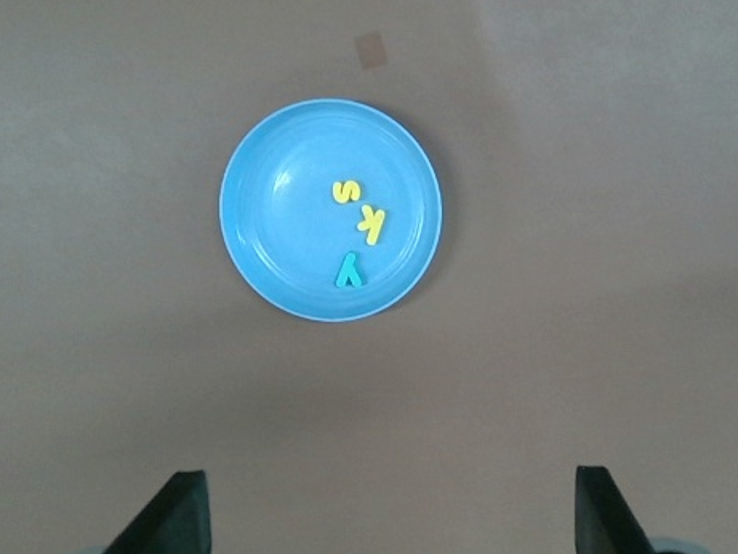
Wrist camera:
the blue plate @ [298, 247] width (cm) = 19.6
measured depth of the blue plate @ [298, 247] (cm) = 57.4
